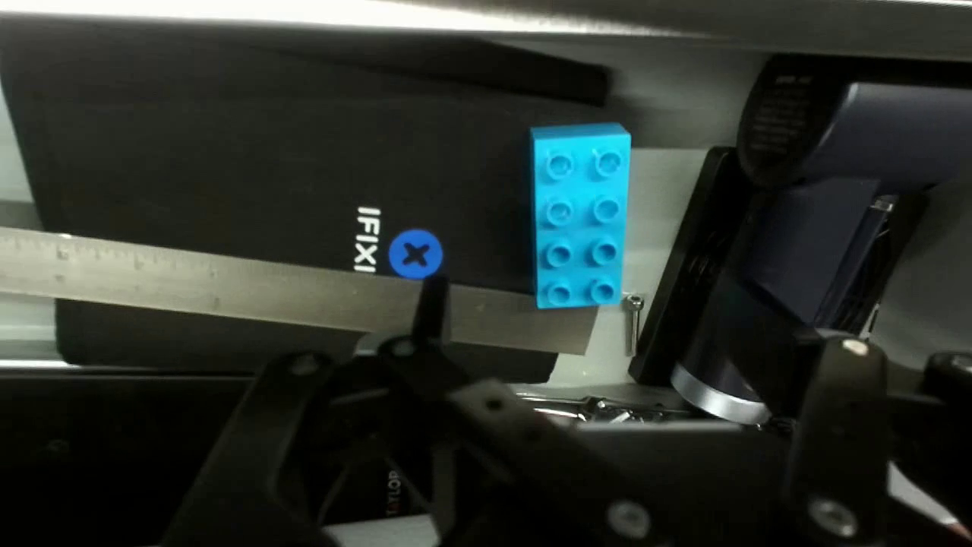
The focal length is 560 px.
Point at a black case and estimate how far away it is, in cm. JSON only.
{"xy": [266, 159], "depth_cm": 19.1}
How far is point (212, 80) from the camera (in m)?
0.179
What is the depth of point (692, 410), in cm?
27.1
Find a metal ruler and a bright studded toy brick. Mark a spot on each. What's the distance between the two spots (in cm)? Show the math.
Metal ruler: at (303, 296), depth ≈ 20.5 cm
Bright studded toy brick: at (582, 216), depth ≈ 19.7 cm
Offset in the image plane ≈ 10.6 cm
Depth offset = 20.5 − 19.7 = 0.8 cm
Distance = √(offset in the image plane² + depth offset²) = √(10.6² + 0.8²) = 10.6 cm
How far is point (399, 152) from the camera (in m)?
0.198
